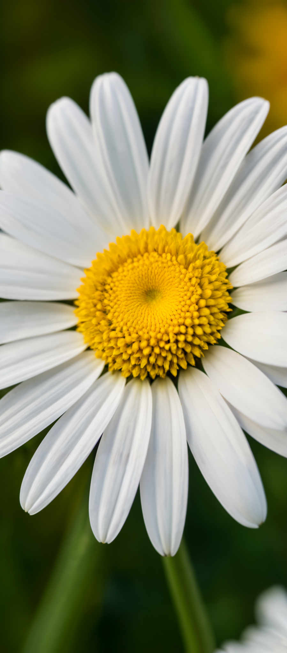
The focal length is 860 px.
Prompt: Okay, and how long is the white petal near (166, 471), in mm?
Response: 18mm.

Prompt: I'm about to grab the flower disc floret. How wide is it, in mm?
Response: 17mm.

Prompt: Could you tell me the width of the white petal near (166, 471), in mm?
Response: 5mm.

